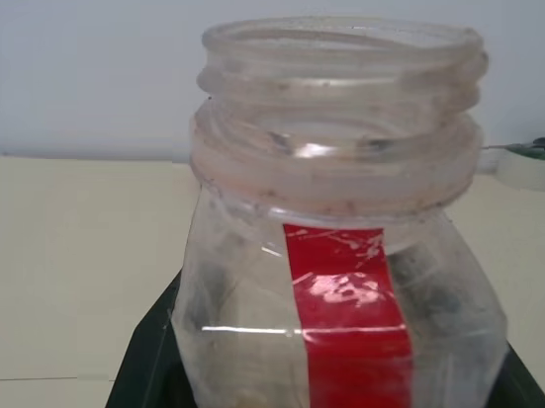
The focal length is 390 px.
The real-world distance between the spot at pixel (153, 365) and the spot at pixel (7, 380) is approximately 9.3 in.
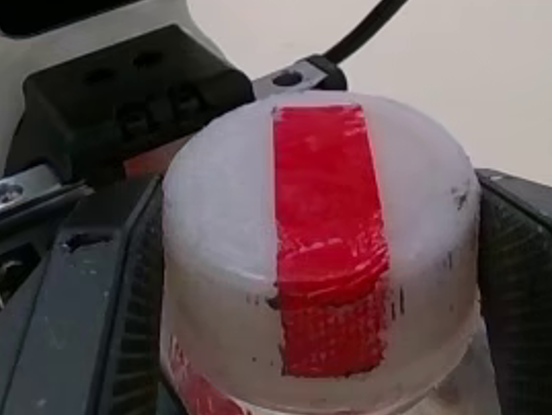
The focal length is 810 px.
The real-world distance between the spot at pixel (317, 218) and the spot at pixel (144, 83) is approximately 2.8 in.
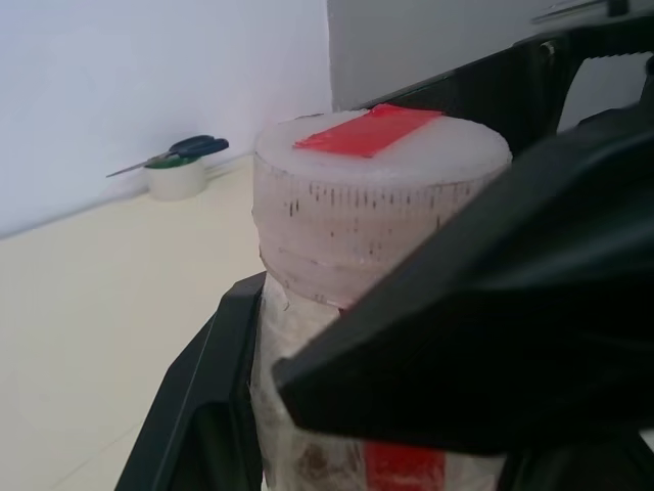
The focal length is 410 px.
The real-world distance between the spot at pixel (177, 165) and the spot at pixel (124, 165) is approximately 3.3 in.
